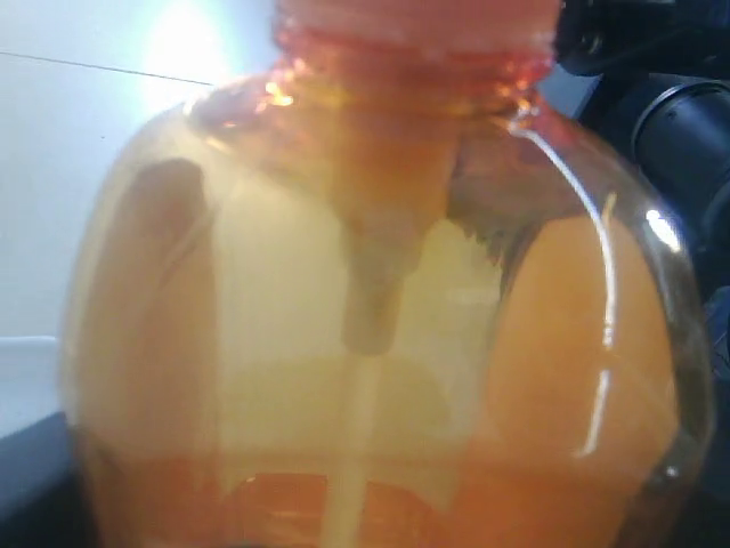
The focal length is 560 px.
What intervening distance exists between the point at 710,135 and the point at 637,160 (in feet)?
0.15

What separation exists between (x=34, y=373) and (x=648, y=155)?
0.35 metres

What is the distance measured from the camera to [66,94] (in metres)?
0.50

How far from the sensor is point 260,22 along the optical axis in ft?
2.51

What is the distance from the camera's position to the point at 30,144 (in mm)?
430

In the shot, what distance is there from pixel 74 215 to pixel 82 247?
0.03 meters

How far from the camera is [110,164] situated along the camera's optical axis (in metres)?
0.43

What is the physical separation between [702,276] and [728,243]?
0.092ft

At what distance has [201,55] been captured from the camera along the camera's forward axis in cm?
63.5

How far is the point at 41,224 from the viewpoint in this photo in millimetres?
363

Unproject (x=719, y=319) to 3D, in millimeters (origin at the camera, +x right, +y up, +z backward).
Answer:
(203, -40, -323)

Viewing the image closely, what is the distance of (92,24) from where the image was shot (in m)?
0.64

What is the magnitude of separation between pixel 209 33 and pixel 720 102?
0.57m

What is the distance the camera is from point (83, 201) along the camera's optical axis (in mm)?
391

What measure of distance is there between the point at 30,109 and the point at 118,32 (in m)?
0.21

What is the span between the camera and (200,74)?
0.59m

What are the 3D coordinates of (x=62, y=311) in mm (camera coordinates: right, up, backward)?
(-166, -34, -313)

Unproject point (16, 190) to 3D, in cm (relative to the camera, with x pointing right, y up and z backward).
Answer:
(-23.5, 4.0, -38.5)
